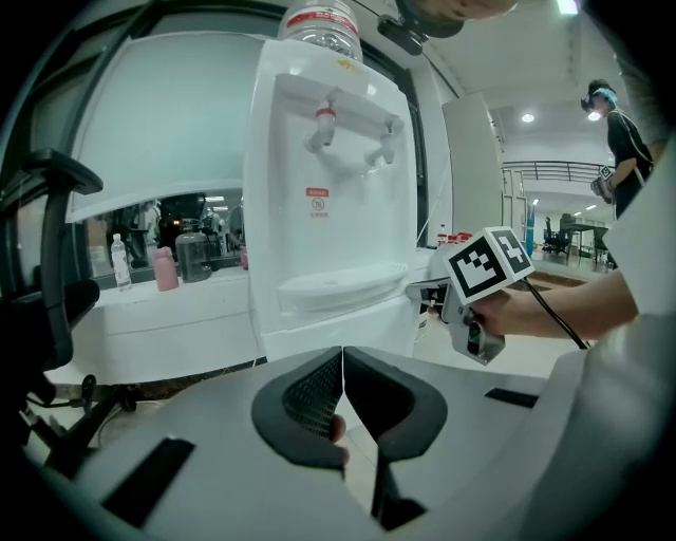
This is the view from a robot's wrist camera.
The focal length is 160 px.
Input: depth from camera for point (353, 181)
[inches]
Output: 9.3 in
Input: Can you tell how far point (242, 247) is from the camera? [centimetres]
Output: 54.7 cm
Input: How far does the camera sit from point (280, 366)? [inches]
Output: 3.1 in
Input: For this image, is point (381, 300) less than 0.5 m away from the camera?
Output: Yes
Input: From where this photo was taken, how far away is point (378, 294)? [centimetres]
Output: 24.1 cm
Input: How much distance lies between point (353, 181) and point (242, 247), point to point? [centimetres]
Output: 49.9 cm
